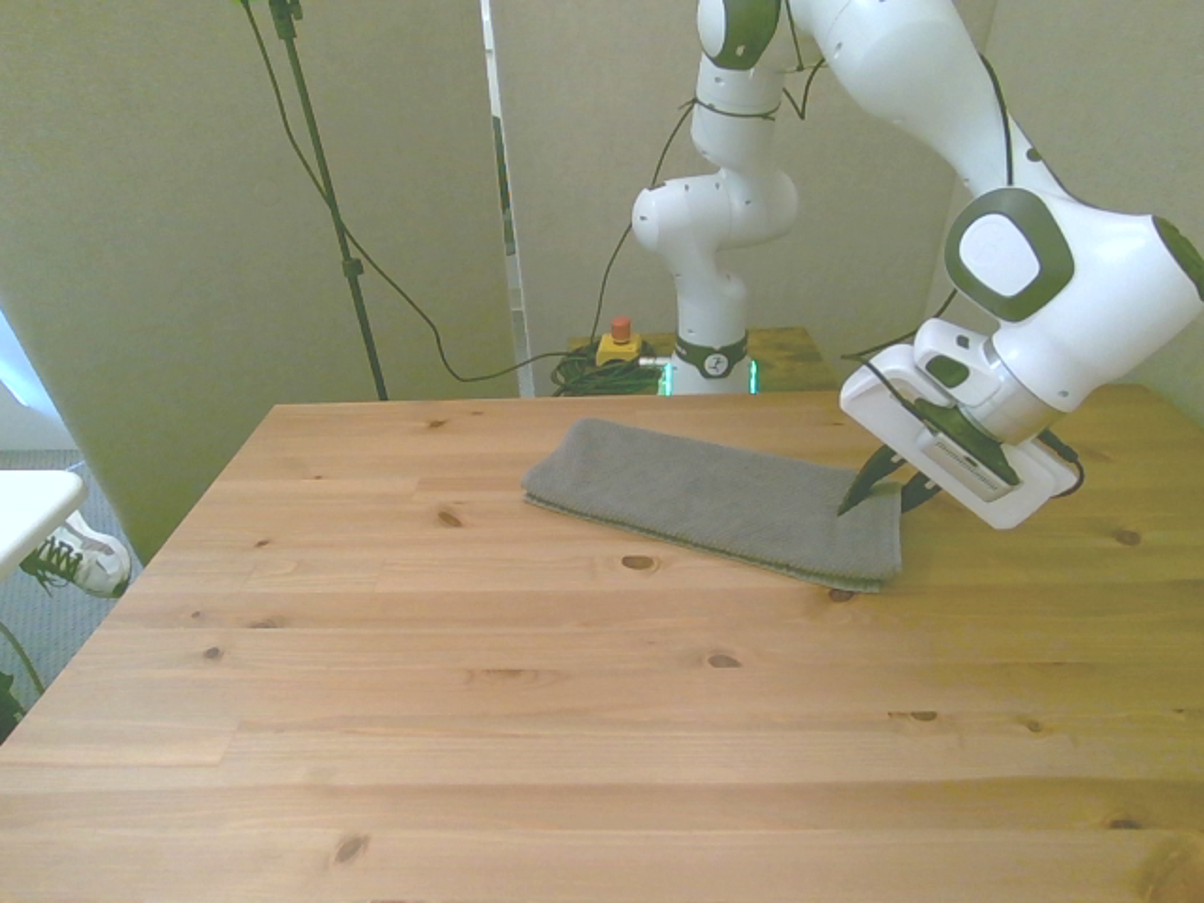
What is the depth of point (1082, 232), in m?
0.541
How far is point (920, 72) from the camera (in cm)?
64.5
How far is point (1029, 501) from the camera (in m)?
0.642
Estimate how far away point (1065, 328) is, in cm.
54.5
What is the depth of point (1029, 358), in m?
0.567
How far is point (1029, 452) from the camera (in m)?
0.622
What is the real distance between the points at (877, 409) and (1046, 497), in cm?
15.9
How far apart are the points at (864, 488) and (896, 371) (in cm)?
13.3
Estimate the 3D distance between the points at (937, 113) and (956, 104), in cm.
1.6
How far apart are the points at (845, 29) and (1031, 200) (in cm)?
24.0
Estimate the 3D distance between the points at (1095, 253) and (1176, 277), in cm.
5.2
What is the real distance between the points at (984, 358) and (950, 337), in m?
0.033
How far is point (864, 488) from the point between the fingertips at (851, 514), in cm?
4.4
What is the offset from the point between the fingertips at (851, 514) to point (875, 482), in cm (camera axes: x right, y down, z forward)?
0.9, -3.4, -4.1
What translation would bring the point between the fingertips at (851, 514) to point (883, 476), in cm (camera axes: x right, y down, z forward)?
1.4, -3.9, -4.7
